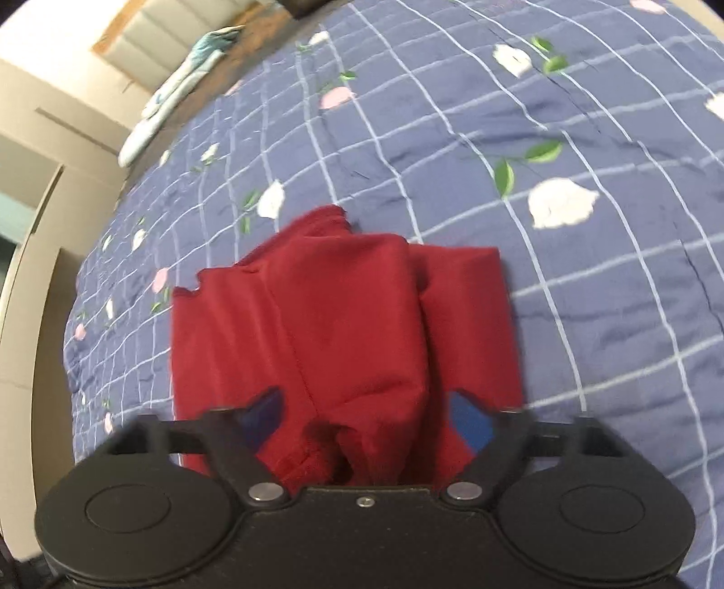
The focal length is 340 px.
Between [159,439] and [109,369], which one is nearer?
[159,439]

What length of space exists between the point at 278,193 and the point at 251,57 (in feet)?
2.255

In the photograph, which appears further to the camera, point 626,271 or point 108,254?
point 108,254

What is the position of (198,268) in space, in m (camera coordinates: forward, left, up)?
(0.411, 0.228, 0.058)

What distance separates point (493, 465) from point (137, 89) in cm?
227.8

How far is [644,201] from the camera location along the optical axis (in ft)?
0.551

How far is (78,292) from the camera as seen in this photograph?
74.3 centimetres

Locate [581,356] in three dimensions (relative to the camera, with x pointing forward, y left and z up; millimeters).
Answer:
(175, -131, -27)

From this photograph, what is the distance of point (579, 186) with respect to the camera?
0.642 ft

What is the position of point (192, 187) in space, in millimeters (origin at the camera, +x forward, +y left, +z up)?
(487, 297, 211)

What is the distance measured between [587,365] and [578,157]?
15.5cm

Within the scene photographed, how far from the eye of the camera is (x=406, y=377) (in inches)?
6.27

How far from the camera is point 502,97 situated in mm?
243

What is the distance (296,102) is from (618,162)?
15.74 inches

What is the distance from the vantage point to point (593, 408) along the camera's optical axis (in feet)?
0.536

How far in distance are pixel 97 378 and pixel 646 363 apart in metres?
0.908

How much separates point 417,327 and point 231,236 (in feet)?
1.012

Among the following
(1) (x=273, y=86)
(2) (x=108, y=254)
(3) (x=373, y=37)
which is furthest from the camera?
(2) (x=108, y=254)

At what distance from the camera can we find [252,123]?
442 millimetres

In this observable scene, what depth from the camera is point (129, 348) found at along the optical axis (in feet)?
1.621

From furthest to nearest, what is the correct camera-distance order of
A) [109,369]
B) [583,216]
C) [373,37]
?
[109,369], [373,37], [583,216]

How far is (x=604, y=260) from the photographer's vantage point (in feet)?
0.585

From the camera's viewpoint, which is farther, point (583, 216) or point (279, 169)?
point (279, 169)
